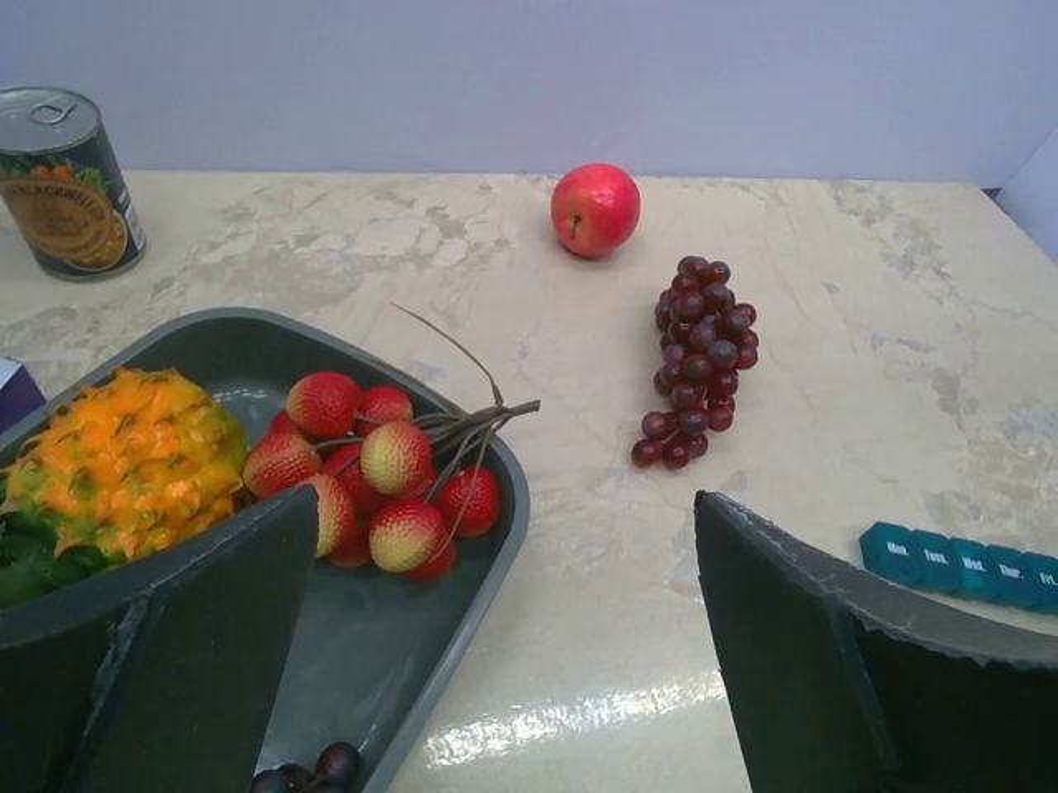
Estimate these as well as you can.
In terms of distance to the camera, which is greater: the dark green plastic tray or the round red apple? the round red apple
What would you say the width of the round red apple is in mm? 76 millimetres
